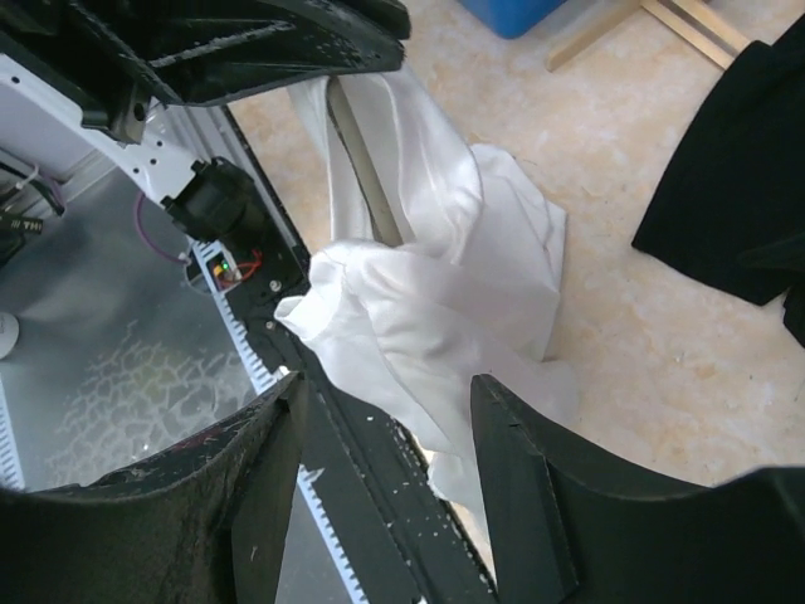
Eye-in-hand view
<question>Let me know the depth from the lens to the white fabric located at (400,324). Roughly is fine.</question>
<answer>16 centimeters</answer>
